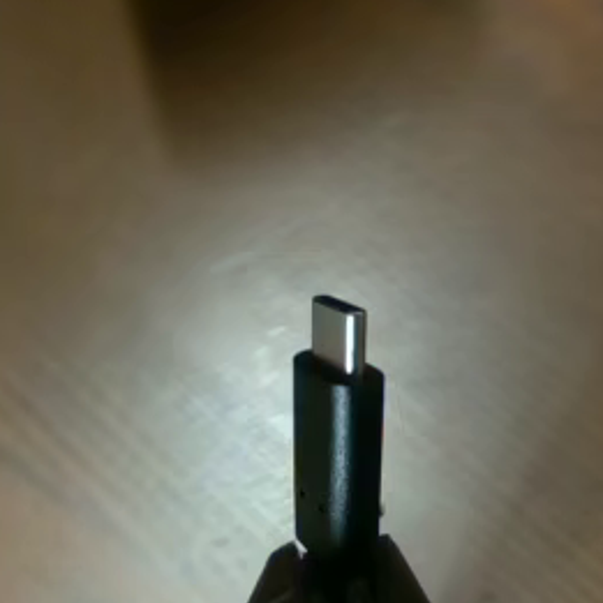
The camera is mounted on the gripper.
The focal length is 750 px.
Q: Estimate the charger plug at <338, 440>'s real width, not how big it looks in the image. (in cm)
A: 1.0
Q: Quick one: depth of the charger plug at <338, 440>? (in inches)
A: 3.3
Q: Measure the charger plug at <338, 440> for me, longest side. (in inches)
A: 1.1
